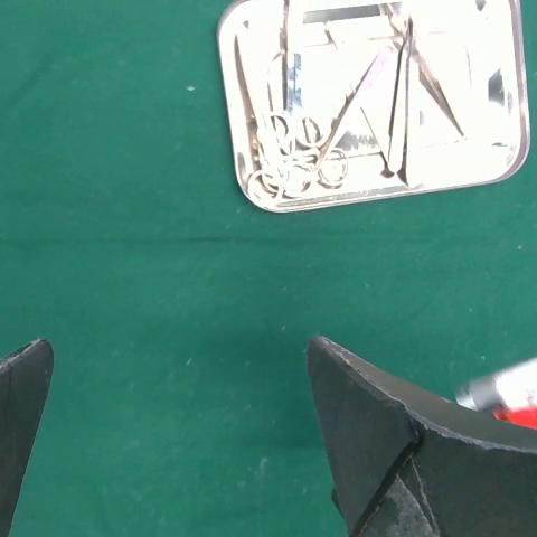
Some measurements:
The along-axis distance from the fingertips to the small rectangular shiny steel tray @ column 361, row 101 works out to 25.4 centimeters.
Horizontally, the small rectangular shiny steel tray is offset from the gripper to the right.
